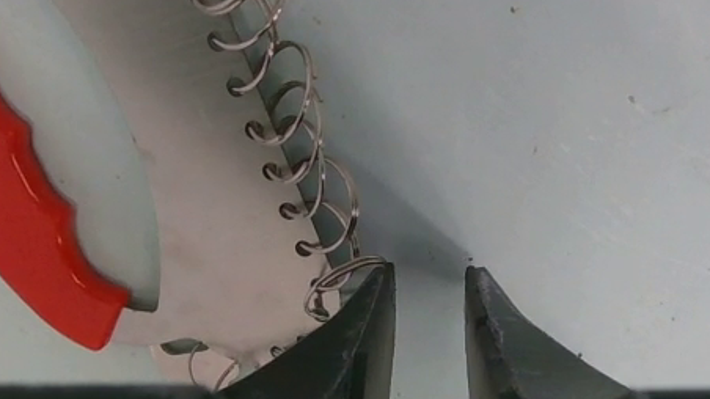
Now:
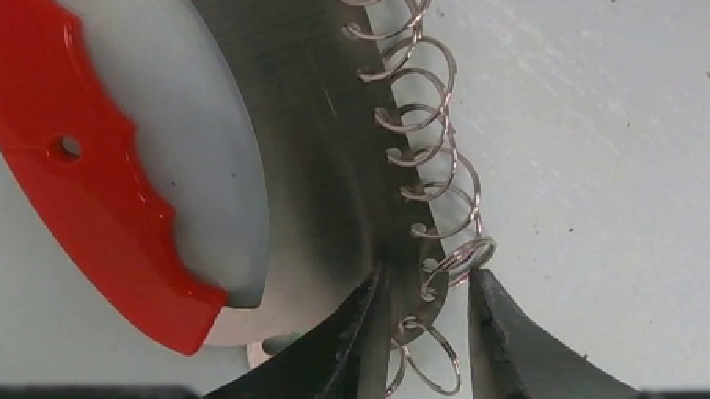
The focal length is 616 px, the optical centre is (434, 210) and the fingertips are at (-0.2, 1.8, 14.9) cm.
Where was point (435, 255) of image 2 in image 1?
[322, 270]
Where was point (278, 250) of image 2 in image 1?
[167, 255]
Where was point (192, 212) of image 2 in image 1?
[86, 211]
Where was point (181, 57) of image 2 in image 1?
[59, 62]
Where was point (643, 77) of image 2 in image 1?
[552, 99]
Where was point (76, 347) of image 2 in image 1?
out of view
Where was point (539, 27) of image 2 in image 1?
[430, 39]
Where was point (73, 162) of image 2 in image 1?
out of view
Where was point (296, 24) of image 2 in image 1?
[163, 32]
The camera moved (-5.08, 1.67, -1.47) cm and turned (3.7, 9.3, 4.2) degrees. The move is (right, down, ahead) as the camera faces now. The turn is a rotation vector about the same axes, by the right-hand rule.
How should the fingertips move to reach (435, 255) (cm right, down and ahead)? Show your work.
Same point in image 1: (322, 270)
Lens distortion: small
With the camera's turn undone = (322, 270) rotated by (-3.7, -9.3, -4.2) degrees = (220, 326)
Disparity in x = 220 - 435 = -215 px
Pixels from centre = 220 - 434 = -214 px
Depth = (focal length * move right - pixels from centre * move ahead) / disparity = (616 * (-5.08) - (-214) * (-1.47)) / (-215) = (-3129.28 - 314.58) / (-215) = -3443.86 / (-215) = 16.0 cm
Right of the camera = (x - centre x) * depth / focal length = (435 - 434) * 16.0 / 616 = 0.0 cm
Down from the camera = (y - centre y) * depth / focal length = (255 - 210) * 16.0 / 616 = 1.2 cm
From the fingertips = (right, down, depth) - fingertips = (0.0, 1.2, 16.0) - (-0.2, 1.8, 14.9) = (0.2, -0.6, 1.1) cm
Is that point where the fingertips would close? maybe
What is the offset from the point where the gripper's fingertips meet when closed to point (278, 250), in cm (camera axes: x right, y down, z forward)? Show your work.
Same point in image 1: (167, 255)
Lens distortion: small
With the camera's turn undone = (167, 255) rotated by (-3.7, -9.3, -4.2) degrees = (41, 327)
Disparity in x = 41 - 278 = -237 px
Pixels from centre = 41 - 434 = -393 px
Depth = (focal length * move right - pixels from centre * move ahead) / disparity = (616 * (-5.08) - (-393) * (-1.47)) / (-237) = (-3129.28 - 577.71) / (-237) = -3706.99 / (-237) = 15.6 cm
Right of the camera = (x - centre x) * depth / focal length = (278 - 434) * 15.6 / 616 = -4.0 cm
Down from the camera = (y - centre y) * depth / focal length = (250 - 210) * 15.6 / 616 = 1.0 cm
From the fingertips = (right, down, depth) - fingertips = (-4.0, 1.0, 15.6) - (-0.2, 1.8, 14.9) = (-3.8, -0.8, 0.7) cm
Is that point where the fingertips would close? maybe
